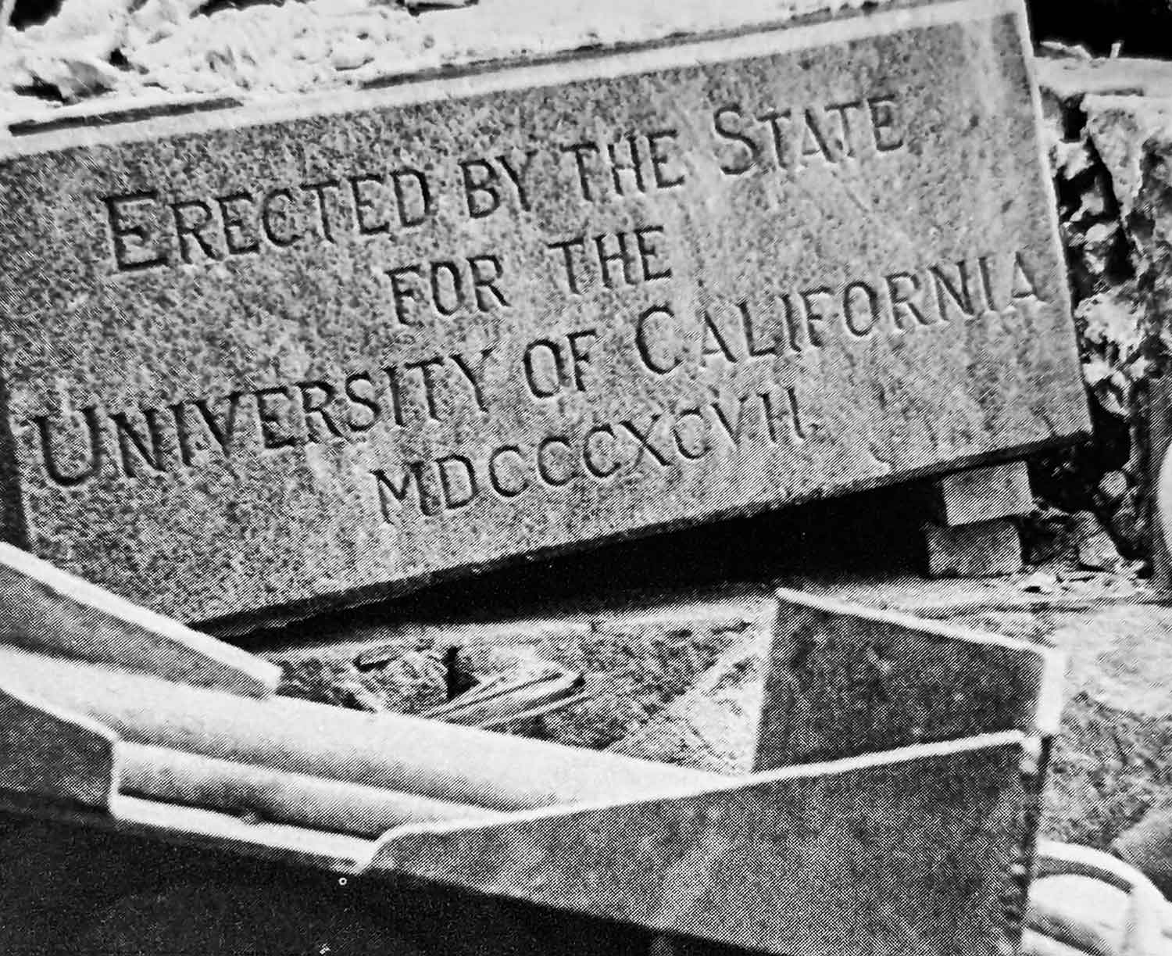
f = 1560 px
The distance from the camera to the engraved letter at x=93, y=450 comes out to 156 centimetres.
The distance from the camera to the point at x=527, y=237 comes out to 160 centimetres.
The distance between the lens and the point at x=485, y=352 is 160 centimetres.
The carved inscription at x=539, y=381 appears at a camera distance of 161 centimetres.
